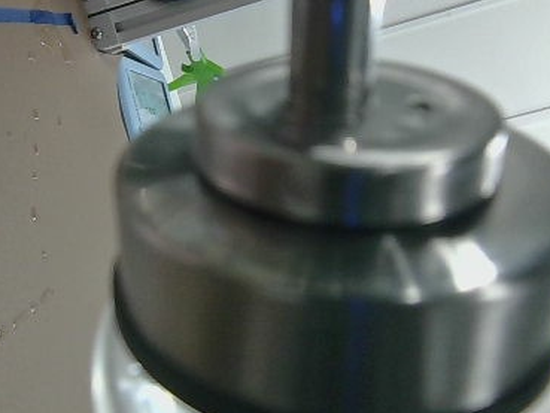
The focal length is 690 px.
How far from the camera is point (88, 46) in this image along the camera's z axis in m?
0.567

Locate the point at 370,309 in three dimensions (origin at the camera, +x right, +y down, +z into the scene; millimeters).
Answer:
(27, 29, 197)

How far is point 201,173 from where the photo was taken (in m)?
0.231

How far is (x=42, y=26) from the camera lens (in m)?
0.492

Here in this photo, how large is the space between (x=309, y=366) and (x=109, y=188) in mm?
385

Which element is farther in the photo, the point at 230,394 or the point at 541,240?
the point at 541,240

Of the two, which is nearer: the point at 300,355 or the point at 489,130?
the point at 300,355

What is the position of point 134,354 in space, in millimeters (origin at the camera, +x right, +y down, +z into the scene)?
(-48, 50, 236)

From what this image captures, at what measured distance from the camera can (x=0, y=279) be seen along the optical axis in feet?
1.189

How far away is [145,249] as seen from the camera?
0.221m

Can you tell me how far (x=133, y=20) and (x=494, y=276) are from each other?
1.424 ft

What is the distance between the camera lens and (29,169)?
423 millimetres

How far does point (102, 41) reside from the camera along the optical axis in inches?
22.66

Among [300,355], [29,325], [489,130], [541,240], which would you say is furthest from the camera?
[29,325]

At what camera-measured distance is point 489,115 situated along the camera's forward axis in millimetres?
244

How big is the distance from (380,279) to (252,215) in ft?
0.147

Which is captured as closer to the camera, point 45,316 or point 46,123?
point 45,316

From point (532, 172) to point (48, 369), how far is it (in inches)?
10.94

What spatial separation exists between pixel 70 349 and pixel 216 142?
252 mm

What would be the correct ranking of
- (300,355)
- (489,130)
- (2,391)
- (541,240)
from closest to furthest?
(300,355)
(489,130)
(541,240)
(2,391)

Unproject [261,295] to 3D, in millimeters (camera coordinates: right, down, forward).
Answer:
(-4, 26, 198)

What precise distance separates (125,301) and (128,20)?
0.389 metres

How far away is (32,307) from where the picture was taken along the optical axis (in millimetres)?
388
